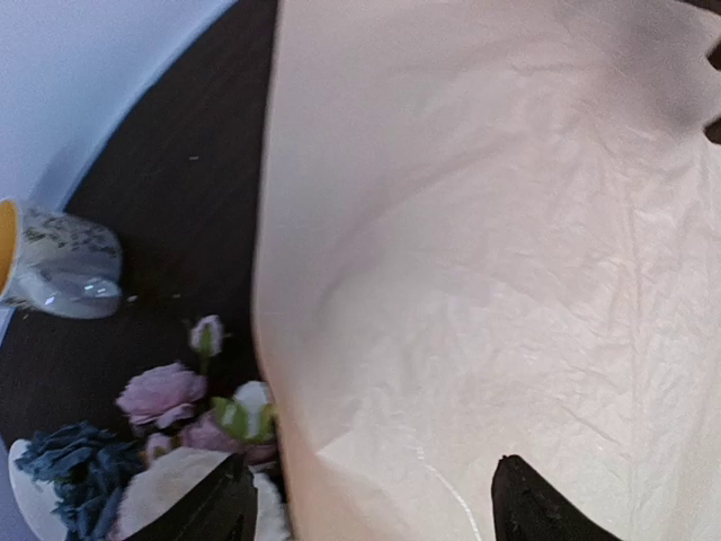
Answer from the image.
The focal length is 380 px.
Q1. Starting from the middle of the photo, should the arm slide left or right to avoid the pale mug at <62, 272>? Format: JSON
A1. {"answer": "right"}

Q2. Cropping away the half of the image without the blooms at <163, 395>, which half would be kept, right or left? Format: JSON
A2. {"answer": "left"}

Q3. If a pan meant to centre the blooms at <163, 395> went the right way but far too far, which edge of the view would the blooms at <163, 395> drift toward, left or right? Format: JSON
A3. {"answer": "right"}

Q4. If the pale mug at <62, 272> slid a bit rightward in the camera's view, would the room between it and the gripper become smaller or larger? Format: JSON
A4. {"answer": "smaller"}

